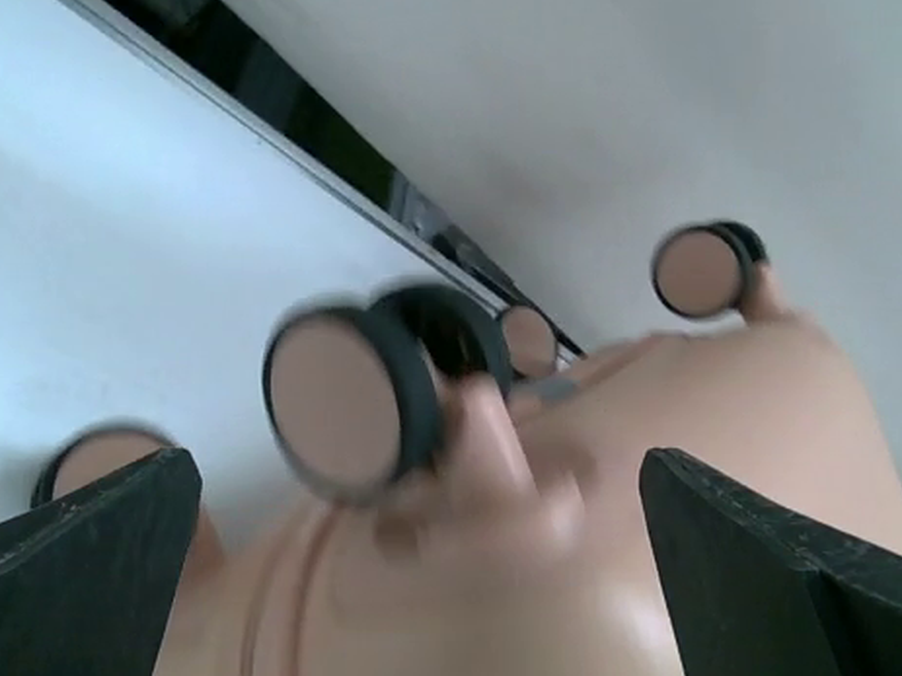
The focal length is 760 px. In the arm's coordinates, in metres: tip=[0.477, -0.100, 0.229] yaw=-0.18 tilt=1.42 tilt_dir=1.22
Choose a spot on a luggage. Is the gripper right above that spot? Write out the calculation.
Luggage: pixel (597, 641)
Spot straight below the gripper: (11, 600)
Error right in the picture ≈ 0.072 m
Error up in the picture ≈ -0.027 m
Picture right, in the arm's axes = (cos(yaw), sin(yaw)) = (cos(-0.18), sin(-0.18)) = (0.984, -0.179)
Picture up, in the arm's axes = (-sin(yaw), cos(yaw)) = (0.179, 0.984)
Move = error right × picture right + error up × picture up = 0.072 × (0.984, -0.179) + (-0.027) × (0.179, 0.984) = (0.066, -0.039) m
Target = tip + move = (0.477, -0.100) + (0.066, -0.039) = (0.543, -0.139) m
Distance to move = √(0.066² + (-0.039)²) = 0.077 m
Lined up (within 0.02 m)? 0.077 ≥ 0.02, so no
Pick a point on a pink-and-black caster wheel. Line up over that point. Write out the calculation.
Pink-and-black caster wheel: pixel (347, 398)
Spot straight below the gripper: (11, 600)
Error right in the picture ≈ -0.001 m
Error up in the picture ≈ 0.021 m
Picture right, in the arm's axes = (cos(yaw), sin(yaw)) = (cos(-0.18), sin(-0.18)) = (0.984, -0.179)
Picture up, in the arm's axes = (-sin(yaw), cos(yaw)) = (0.179, 0.984)
Move = error right × picture right + error up × picture up = -0.001 × (0.984, -0.179) + 0.021 × (0.179, 0.984) = (0.003, 0.021) m
Target = tip + move = (0.477, -0.100) + (0.003, 0.021) = (0.480, -0.079) m
Distance to move = √(0.003² + 0.021²) = 0.021 m
Lined up to begin with (within 0.02 m)? 0.021 ≥ 0.02, so no
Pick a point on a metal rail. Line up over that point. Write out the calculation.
Metal rail: pixel (277, 135)
Spot straight below the gripper: (11, 600)
Error right in the picture ≈ 0.085 m
Error up in the picture ≈ 0.287 m
Picture right, in the arm's axes = (cos(yaw), sin(yaw)) = (cos(-0.18), sin(-0.18)) = (0.984, -0.179)
Picture up, in the arm's axes = (-sin(yaw), cos(yaw)) = (0.179, 0.984)
Move = error right × picture right + error up × picture up = 0.085 × (0.984, -0.179) + 0.287 × (0.179, 0.984) = (0.135, 0.267) m
Target = tip + move = (0.477, -0.100) + (0.135, 0.267) = (0.612, 0.167) m
Distance to move = √(0.135² + 0.267²) = 0.299 m
Lined up to begin with (within 0.02 m)? 0.299 ≥ 0.02, so no
